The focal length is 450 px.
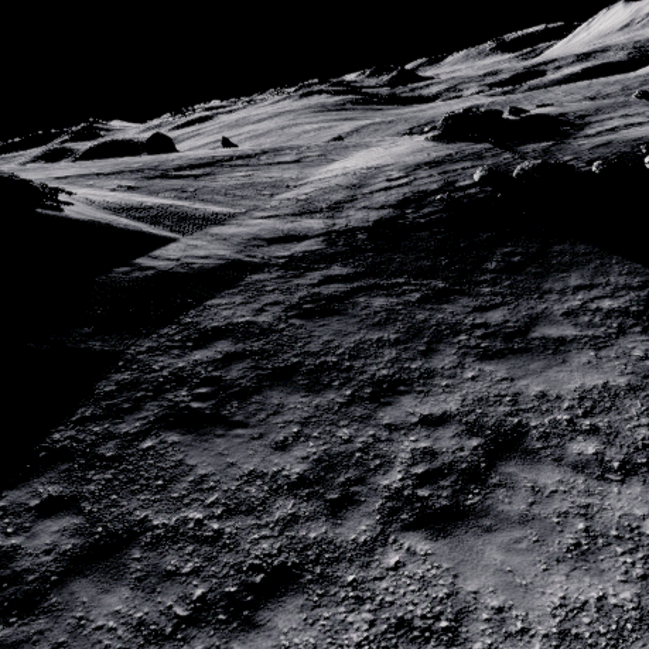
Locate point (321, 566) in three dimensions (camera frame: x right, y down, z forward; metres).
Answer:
(-0.05, 2.94, 5.45)

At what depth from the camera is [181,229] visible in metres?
16.4

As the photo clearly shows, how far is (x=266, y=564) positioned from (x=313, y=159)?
79.0 ft

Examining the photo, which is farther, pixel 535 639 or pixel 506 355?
pixel 506 355

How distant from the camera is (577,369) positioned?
27.7 ft

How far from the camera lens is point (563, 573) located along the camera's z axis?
522 centimetres

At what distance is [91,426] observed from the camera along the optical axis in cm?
752

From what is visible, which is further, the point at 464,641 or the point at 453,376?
the point at 453,376

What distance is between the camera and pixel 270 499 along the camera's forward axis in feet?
20.6

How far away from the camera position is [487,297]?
11.2m

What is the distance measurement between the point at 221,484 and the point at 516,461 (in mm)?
4333

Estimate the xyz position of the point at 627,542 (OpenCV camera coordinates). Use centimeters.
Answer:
(358, 259, 550)

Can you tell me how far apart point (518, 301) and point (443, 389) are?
12.8 ft

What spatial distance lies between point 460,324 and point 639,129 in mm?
14084

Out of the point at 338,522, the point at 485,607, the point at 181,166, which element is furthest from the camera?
the point at 181,166

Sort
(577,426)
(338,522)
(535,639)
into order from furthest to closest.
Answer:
(577,426) → (338,522) → (535,639)

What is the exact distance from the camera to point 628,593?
498cm

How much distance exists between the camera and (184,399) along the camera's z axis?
8.15 meters

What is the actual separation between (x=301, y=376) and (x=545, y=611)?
5.17 m

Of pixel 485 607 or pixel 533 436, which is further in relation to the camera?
pixel 533 436

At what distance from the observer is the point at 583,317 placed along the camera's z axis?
9991 mm

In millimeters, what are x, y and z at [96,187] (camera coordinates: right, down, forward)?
(-11669, -7000, 22723)

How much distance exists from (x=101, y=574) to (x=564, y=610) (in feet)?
17.3
